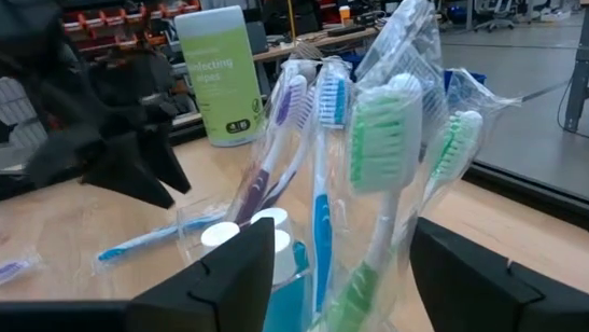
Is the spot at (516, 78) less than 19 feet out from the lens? Yes
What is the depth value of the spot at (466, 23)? Approximately 18 feet
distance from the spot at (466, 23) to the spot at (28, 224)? Approximately 21 feet
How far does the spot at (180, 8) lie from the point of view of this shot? Approximately 7 feet
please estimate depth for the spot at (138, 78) Approximately 1 foot
